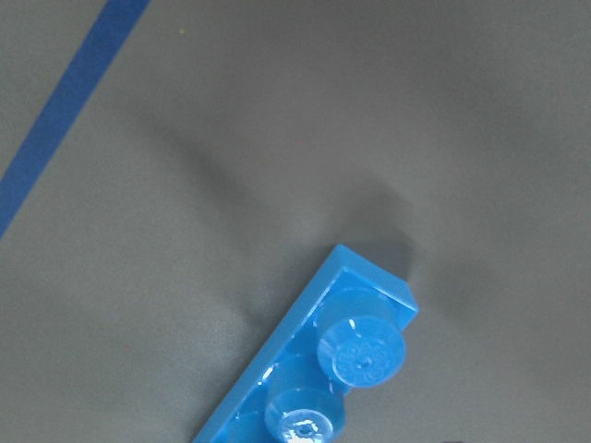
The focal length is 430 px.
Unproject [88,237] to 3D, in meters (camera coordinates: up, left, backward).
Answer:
(-0.005, 0.080, -0.164)

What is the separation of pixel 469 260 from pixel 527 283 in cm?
2.6

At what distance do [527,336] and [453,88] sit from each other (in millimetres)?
107

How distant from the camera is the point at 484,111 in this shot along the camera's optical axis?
14.5 centimetres

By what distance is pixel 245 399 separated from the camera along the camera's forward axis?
16.8 centimetres

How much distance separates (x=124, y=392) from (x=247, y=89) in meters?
0.143

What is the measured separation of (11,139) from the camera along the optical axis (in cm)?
15.2

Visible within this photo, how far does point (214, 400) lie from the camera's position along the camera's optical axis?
7.56 inches

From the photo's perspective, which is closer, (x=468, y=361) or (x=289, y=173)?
(x=289, y=173)

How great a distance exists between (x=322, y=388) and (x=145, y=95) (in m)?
0.117

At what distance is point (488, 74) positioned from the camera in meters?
0.141

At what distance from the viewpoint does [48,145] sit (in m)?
0.152

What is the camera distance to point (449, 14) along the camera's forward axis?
135 millimetres

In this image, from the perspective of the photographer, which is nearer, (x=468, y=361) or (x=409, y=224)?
(x=409, y=224)

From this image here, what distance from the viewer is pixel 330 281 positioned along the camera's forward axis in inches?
5.97

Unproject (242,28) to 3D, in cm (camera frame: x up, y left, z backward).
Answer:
(6.3, 1.7, -13.7)

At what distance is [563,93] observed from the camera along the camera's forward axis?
142mm

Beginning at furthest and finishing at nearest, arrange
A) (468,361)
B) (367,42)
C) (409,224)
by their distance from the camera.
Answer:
(468,361)
(409,224)
(367,42)

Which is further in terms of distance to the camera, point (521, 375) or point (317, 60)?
point (521, 375)

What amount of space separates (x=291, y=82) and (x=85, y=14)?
6.9cm

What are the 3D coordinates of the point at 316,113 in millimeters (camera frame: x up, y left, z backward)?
(38, -7, -146)

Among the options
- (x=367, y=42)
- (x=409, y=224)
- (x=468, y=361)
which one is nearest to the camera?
(x=367, y=42)

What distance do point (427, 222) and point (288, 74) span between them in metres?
0.073
